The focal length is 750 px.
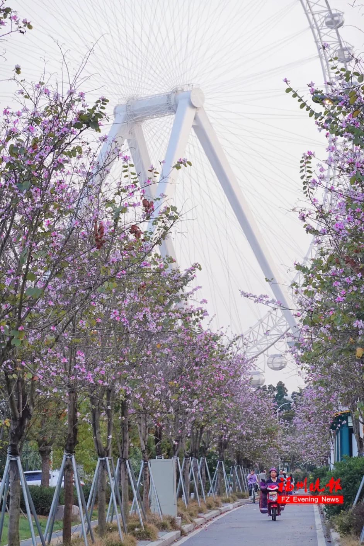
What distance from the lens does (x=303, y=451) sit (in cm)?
6819

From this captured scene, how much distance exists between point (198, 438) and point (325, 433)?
16.0 meters

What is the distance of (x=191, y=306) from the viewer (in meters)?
20.7

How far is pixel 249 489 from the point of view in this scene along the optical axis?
166ft

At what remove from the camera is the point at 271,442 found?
62.4 m

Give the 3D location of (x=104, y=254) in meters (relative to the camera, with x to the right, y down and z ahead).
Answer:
(-1.10, -0.27, 10.70)

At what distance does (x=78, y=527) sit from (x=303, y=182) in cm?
1303

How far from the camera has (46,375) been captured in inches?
449

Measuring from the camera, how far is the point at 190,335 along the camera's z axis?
2022 cm

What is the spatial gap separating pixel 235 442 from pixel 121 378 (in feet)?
114

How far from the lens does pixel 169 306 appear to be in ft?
59.6

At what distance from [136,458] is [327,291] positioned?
30.3 meters

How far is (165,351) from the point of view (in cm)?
1777

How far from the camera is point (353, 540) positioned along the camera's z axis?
13.4 meters

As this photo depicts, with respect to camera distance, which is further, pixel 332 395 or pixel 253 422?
pixel 253 422

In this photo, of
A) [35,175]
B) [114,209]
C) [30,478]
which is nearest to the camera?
[35,175]

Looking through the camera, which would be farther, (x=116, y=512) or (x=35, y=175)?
(x=116, y=512)

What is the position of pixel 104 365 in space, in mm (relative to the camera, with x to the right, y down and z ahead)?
(-1465, 1738, 14125)

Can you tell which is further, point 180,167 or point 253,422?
point 253,422

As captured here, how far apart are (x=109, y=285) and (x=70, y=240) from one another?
1483 mm

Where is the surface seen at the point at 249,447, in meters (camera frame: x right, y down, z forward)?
(5.08, 13.24, 56.88)

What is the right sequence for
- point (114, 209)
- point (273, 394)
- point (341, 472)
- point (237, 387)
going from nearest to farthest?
point (114, 209) < point (341, 472) < point (237, 387) < point (273, 394)

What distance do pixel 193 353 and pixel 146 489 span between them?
187 inches
